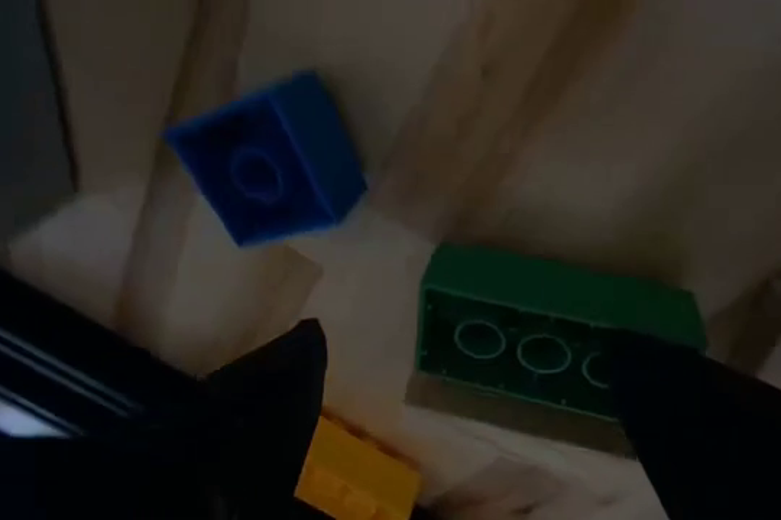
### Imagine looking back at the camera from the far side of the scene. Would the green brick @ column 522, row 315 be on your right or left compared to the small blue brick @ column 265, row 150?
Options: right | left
left

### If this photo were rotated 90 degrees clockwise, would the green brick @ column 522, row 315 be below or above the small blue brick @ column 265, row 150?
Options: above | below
below

